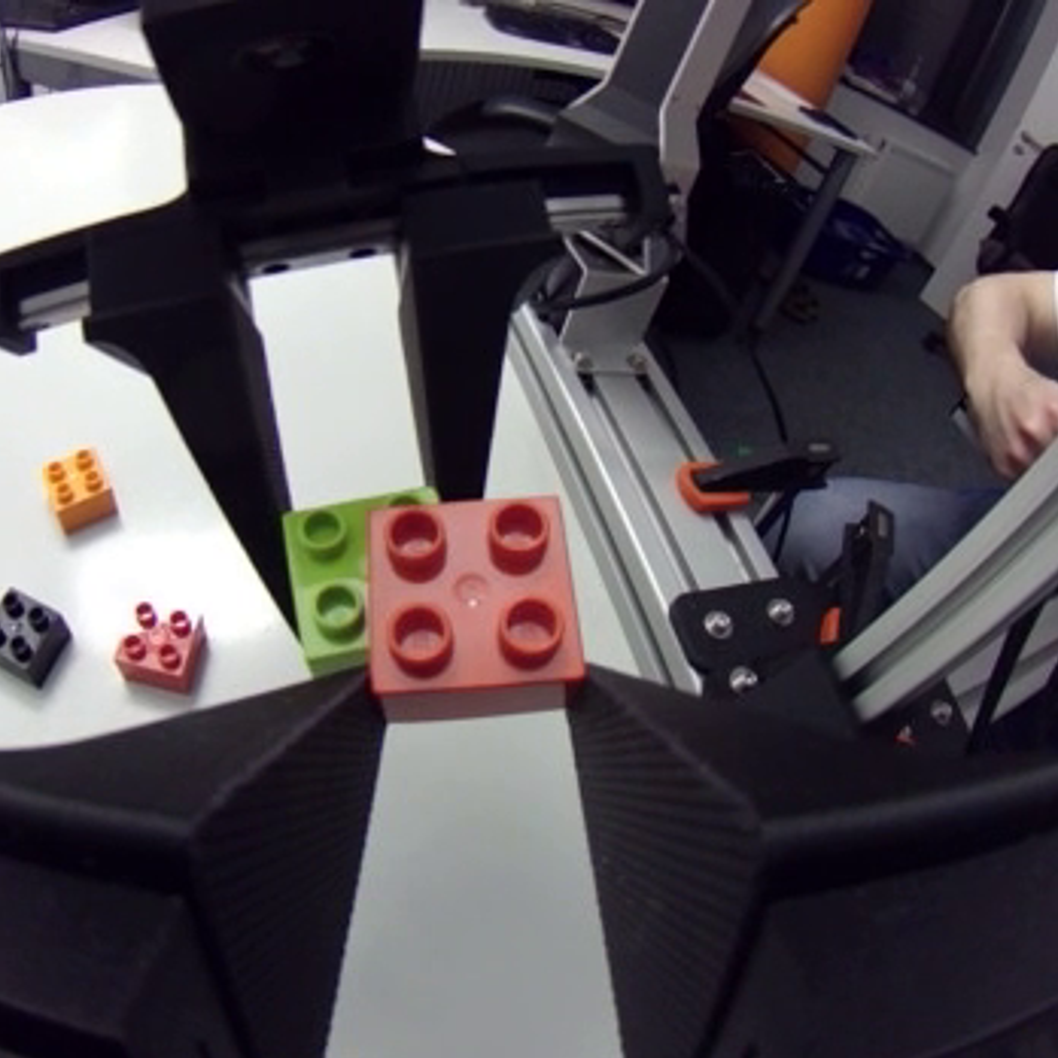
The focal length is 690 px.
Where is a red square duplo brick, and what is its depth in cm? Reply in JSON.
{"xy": [475, 618], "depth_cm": 10.8}
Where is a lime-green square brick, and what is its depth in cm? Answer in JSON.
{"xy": [326, 530], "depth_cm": 13.5}
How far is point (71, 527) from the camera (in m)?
0.298
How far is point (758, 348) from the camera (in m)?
1.939
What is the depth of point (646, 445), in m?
0.372
